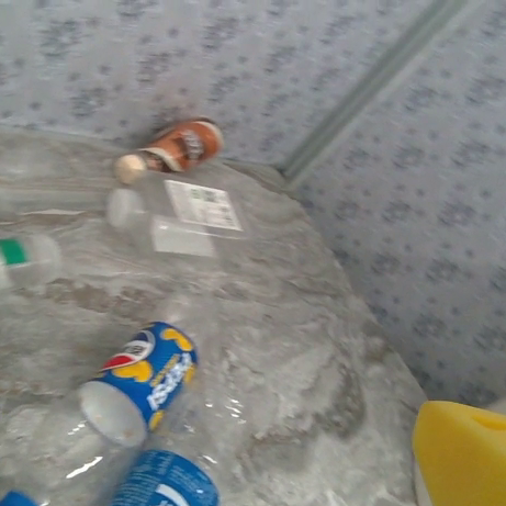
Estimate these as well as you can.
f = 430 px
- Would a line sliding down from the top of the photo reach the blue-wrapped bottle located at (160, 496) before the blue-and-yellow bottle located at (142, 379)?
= no
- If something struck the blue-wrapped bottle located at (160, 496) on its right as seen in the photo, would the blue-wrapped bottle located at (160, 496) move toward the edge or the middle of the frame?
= the edge
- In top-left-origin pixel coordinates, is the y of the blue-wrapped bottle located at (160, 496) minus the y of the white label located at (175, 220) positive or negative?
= positive
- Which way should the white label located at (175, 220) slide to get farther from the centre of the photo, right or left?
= left
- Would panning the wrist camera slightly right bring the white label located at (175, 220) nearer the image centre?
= no
